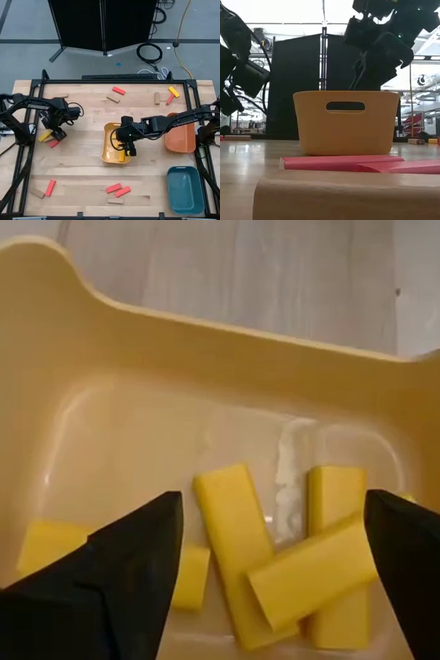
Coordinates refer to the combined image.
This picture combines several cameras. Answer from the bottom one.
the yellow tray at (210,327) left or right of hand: Left.
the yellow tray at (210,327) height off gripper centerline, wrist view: 39 millimeters up.
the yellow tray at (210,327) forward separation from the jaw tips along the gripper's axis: 67 millimeters.
